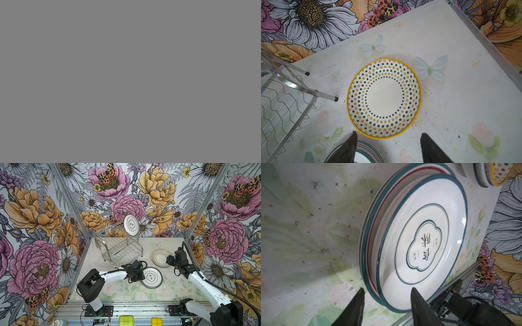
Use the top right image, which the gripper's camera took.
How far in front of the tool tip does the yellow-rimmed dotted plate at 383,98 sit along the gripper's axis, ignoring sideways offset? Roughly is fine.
~17cm

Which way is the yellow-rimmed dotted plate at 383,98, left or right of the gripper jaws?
Left

